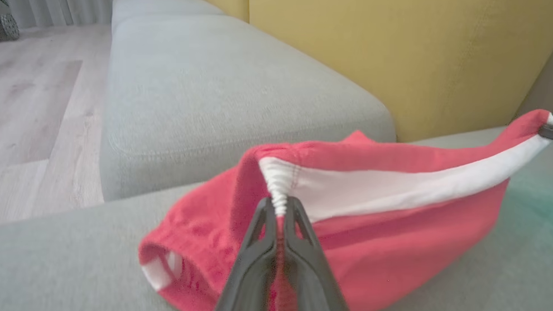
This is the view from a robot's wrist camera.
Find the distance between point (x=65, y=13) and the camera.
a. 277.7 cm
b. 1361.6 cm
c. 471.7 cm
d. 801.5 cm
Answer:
a
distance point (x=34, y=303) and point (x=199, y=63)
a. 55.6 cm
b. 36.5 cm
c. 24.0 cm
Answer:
a
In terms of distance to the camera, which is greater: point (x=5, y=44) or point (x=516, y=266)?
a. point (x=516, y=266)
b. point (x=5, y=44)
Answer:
b
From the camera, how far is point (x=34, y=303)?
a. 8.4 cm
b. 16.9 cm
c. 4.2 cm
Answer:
b
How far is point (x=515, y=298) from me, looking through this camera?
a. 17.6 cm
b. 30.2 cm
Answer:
a
